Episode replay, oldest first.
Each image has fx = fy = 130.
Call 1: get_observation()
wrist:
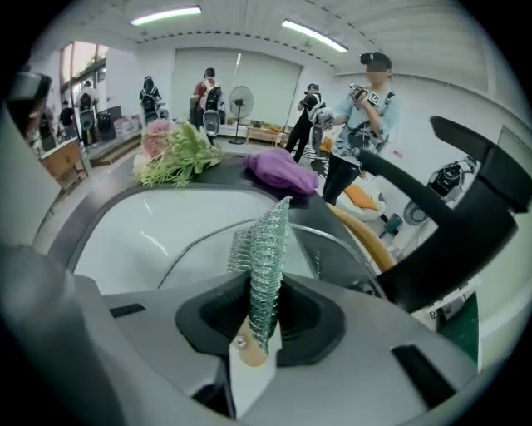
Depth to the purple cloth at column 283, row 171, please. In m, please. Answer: Roughly 0.21 meters
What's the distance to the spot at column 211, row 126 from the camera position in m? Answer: Roughly 2.12 meters
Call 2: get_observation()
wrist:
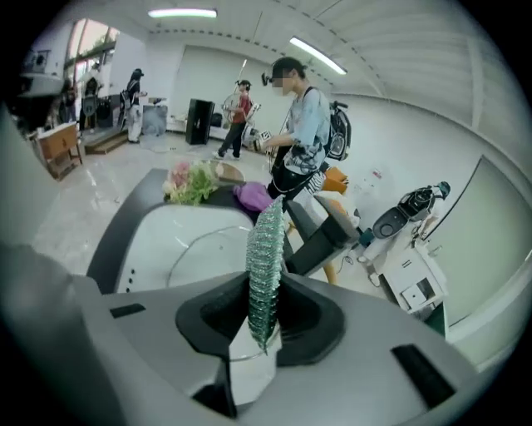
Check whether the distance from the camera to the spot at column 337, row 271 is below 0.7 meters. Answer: No
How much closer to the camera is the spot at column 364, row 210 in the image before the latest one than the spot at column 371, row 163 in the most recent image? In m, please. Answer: 0.62 meters
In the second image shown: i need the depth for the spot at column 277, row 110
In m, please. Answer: Roughly 3.21 meters
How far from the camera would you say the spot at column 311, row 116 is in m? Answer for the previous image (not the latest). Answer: Roughly 1.78 meters
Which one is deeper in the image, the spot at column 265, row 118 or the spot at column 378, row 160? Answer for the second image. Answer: The spot at column 265, row 118
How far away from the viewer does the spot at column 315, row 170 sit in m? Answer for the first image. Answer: Roughly 2.65 meters
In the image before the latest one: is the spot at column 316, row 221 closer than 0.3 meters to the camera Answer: Yes
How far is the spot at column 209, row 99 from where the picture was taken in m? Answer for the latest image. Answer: Roughly 2.64 meters
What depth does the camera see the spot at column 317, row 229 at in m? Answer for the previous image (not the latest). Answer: Roughly 0.18 meters
